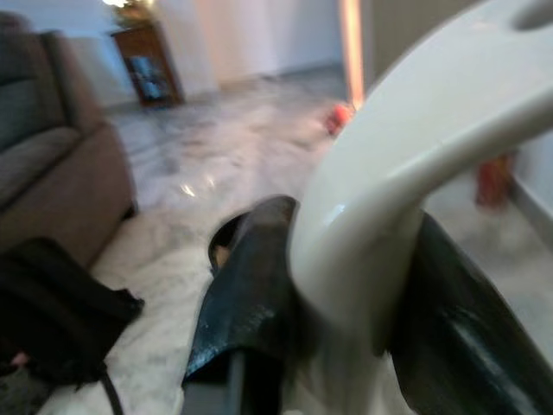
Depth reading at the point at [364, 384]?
~0.077 m
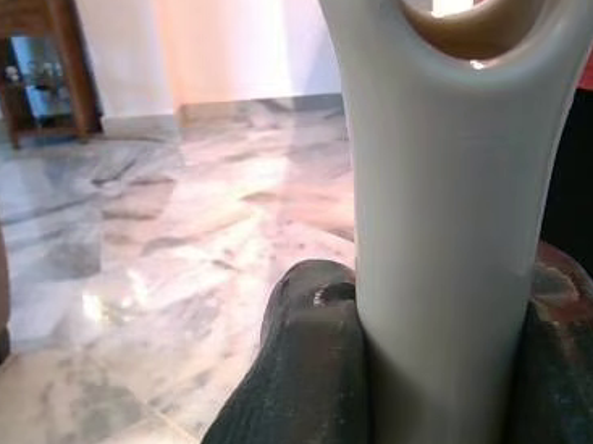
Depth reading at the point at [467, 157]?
~0.062 m
